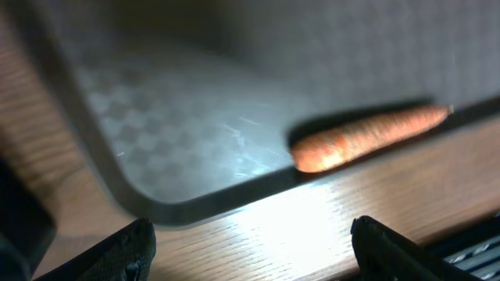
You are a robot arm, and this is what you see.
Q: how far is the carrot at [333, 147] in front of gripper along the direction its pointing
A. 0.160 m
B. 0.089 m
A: B
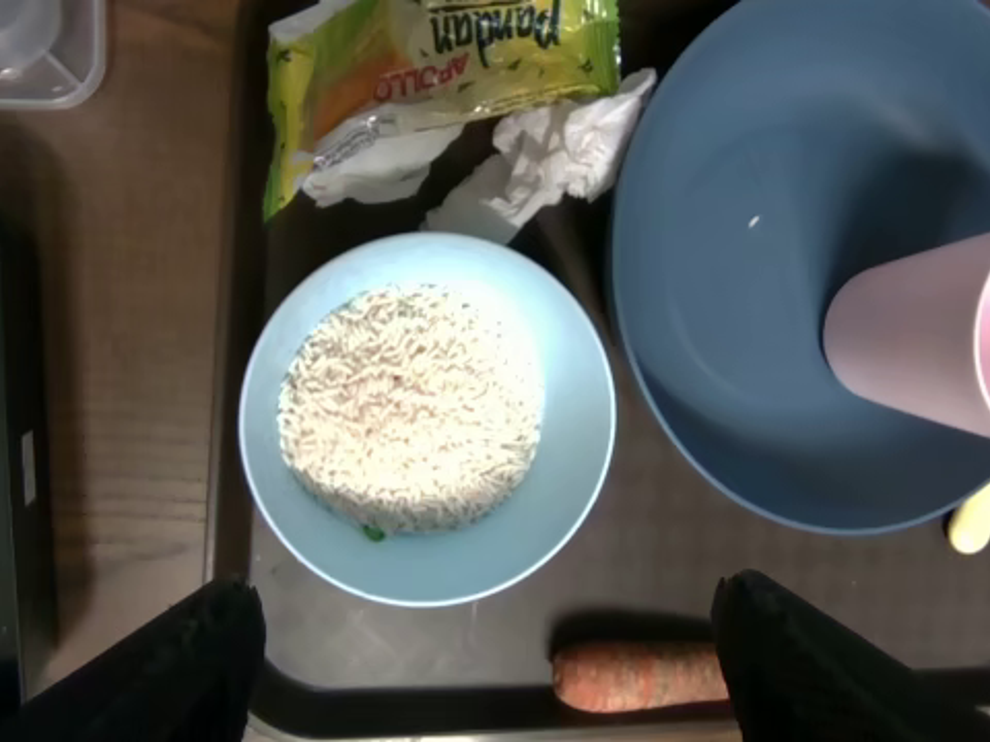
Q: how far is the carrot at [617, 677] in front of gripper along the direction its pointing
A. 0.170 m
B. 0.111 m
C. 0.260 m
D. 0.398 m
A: B
